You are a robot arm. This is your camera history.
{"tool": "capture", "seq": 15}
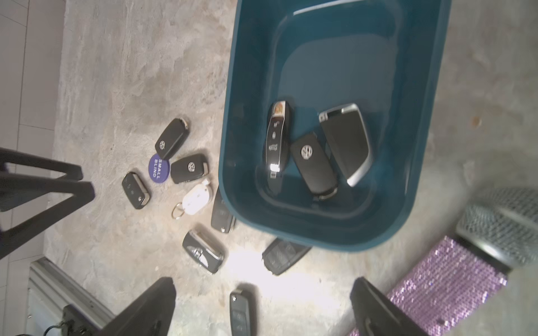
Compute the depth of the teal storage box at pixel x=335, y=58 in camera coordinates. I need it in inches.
8.4 inches.
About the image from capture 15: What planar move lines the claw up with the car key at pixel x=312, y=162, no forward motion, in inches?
Right by 2.2 inches; up by 0.3 inches.
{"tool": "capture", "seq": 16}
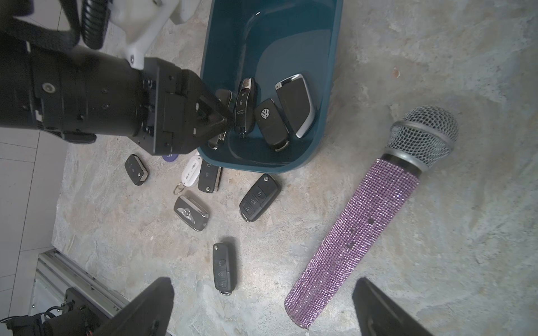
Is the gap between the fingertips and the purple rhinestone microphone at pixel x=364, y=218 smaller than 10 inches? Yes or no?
Yes.
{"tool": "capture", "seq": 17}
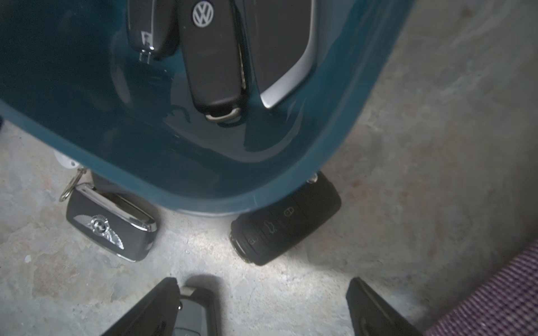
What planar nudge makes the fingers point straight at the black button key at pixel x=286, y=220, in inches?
Right by 0.5 inches; up by 0.7 inches.
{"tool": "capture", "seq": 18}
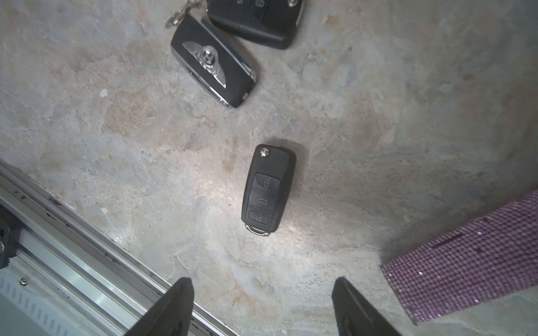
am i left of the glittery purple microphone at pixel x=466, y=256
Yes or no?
Yes.
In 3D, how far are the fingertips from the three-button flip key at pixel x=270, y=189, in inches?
2.5 inches.
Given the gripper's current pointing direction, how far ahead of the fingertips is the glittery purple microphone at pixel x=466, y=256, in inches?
0.7 inches.
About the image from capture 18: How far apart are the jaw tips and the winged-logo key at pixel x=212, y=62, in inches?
5.5 inches.
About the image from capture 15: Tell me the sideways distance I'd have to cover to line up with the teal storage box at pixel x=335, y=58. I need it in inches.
Right by 3.2 inches.
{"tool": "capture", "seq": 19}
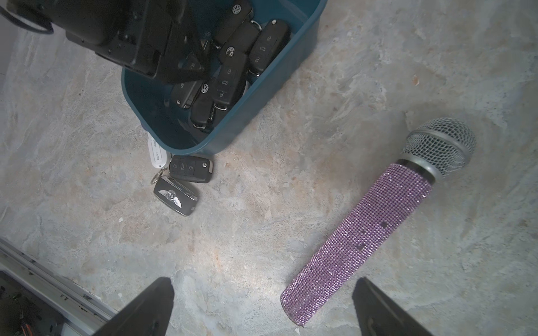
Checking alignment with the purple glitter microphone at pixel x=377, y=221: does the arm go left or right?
Right.
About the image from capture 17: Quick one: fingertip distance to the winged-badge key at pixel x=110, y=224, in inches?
4.5 inches.
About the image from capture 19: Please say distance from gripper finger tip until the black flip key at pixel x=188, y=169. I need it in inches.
8.3 inches.
